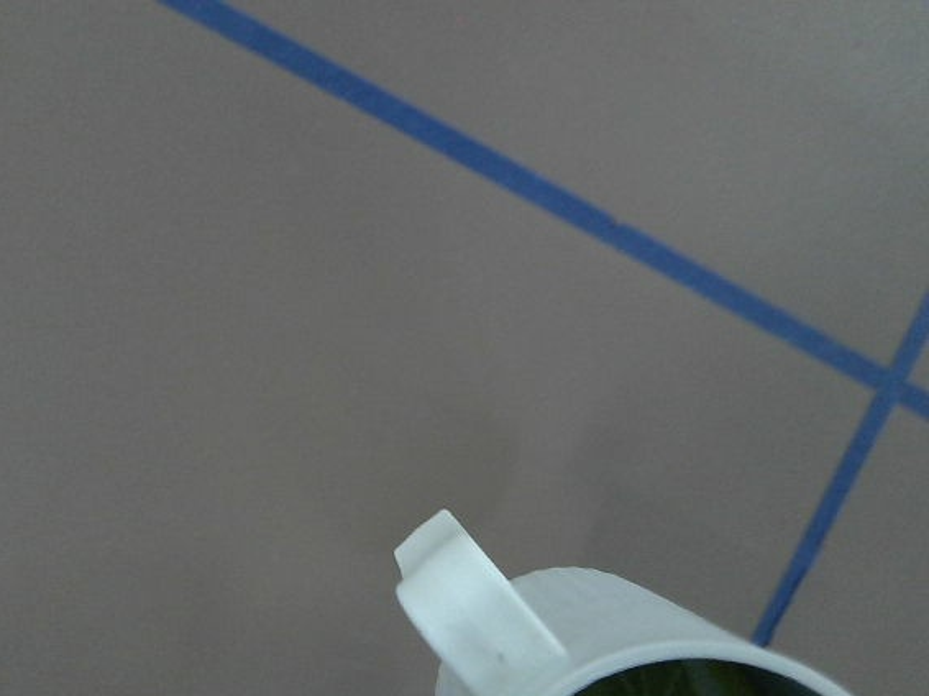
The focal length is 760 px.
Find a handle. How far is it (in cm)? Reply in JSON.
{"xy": [457, 598], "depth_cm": 17.6}
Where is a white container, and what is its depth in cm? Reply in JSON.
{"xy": [522, 644], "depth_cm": 17.4}
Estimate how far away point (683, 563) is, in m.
0.297
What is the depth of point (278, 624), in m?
0.278
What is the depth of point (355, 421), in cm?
27.5
